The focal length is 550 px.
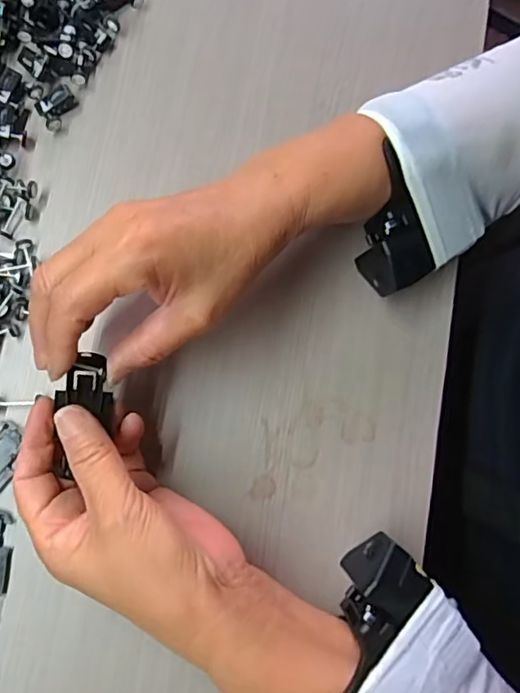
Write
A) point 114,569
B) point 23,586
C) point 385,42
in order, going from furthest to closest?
point 385,42 > point 23,586 > point 114,569

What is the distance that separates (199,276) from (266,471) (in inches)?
5.23

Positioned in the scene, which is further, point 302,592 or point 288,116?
point 288,116

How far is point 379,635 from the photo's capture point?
0.282 m

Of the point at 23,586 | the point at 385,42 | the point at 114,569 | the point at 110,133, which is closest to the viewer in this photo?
the point at 114,569

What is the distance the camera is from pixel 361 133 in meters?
0.300

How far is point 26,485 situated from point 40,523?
0.80 inches

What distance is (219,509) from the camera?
1.067 feet

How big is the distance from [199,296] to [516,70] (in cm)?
21.5

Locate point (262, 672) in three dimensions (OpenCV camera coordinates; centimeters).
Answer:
(-0.1, 14.1, 24.6)

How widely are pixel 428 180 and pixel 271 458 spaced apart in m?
0.177

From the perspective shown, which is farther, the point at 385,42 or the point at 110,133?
the point at 385,42

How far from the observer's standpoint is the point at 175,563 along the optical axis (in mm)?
244

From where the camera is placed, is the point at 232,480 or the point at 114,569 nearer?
the point at 114,569

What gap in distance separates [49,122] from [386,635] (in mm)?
355

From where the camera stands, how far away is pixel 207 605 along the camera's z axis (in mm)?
244

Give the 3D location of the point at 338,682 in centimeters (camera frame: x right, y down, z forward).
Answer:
(3.2, 15.0, 26.0)

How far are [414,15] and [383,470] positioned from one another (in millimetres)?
322

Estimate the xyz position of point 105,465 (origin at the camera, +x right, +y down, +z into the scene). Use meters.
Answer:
(-0.074, 0.056, 0.254)

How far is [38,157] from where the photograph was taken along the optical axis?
0.350 metres

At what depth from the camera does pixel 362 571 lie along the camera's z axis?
0.963ft

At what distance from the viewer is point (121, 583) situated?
243mm

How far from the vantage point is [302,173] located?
283 millimetres
